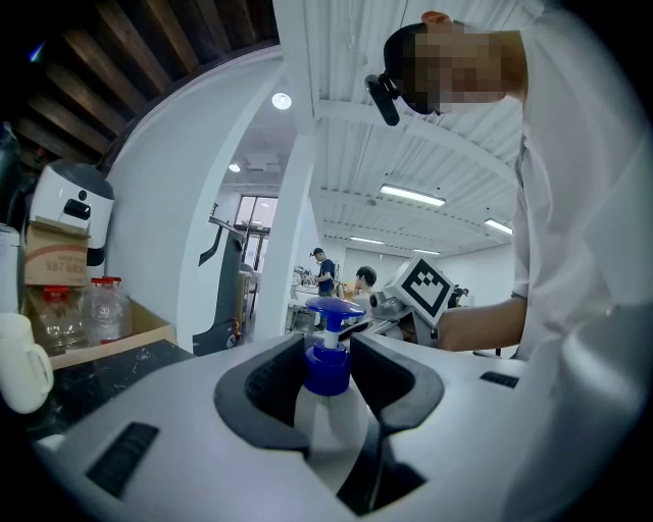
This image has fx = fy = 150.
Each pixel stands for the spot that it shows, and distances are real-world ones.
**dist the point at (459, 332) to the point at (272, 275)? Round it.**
133 cm

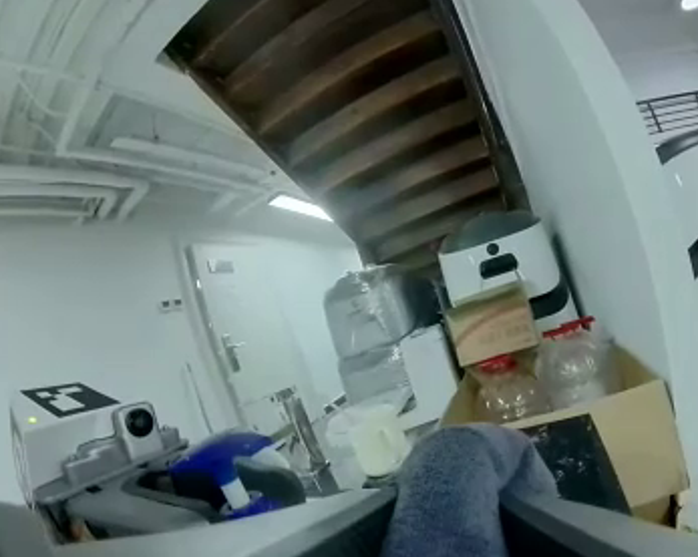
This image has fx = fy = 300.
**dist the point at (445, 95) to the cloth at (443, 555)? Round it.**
204 cm

